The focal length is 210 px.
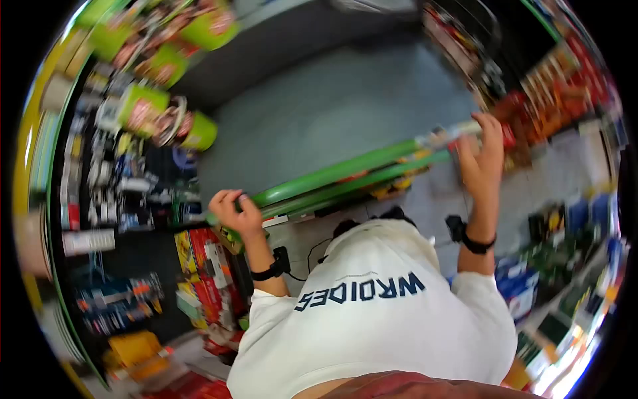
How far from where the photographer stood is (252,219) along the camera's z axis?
405 mm

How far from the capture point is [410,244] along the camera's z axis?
42.2 centimetres

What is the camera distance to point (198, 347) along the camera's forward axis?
1.04 metres

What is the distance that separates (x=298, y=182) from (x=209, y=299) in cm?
134.0

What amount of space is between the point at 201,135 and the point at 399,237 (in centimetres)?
53.0

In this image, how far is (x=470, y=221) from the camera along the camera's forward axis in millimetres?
318

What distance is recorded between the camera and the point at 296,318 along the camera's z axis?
0.27 meters

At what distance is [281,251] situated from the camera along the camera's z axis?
51.0 cm

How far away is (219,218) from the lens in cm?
38.8

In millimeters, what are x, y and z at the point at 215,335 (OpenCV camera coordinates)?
(-834, 1075, 1154)

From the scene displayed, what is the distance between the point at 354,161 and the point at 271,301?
0.35 m

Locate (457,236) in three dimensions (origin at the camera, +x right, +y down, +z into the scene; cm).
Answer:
(28.0, 8.2, 35.3)

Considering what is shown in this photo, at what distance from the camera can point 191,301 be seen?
1.08 m

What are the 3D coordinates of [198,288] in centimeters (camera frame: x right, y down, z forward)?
(-90.9, 66.8, 118.6)

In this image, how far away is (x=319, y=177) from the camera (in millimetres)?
417
